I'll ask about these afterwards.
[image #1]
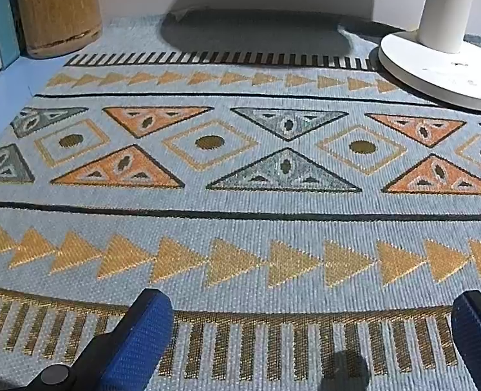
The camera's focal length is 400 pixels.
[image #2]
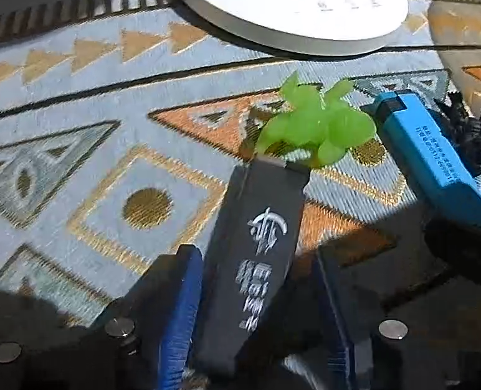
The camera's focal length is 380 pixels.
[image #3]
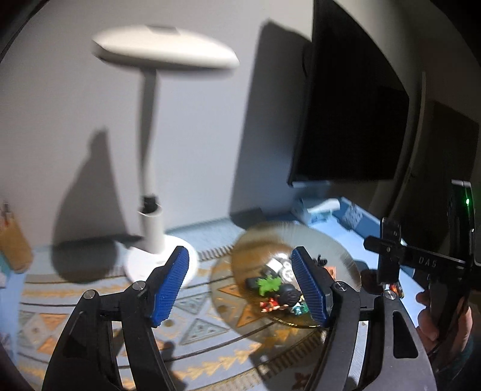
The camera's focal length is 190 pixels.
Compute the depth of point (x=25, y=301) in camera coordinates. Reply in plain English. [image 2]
Point (x=25, y=301) has a depth from the camera of 0.11 metres.
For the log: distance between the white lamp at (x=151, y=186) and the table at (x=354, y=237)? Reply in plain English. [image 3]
As the crow flies, the white lamp at (x=151, y=186) to the table at (x=354, y=237) is 0.62 metres.
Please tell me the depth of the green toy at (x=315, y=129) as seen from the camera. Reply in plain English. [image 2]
The camera's distance to the green toy at (x=315, y=129) comes out to 0.15 metres.
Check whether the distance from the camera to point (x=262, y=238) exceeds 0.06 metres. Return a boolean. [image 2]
True
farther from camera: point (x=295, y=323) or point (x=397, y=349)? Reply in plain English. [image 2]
Comparing how far point (x=295, y=323) and point (x=397, y=349) are from the camera, the farther is point (x=295, y=323).
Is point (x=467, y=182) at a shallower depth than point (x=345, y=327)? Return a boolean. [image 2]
False
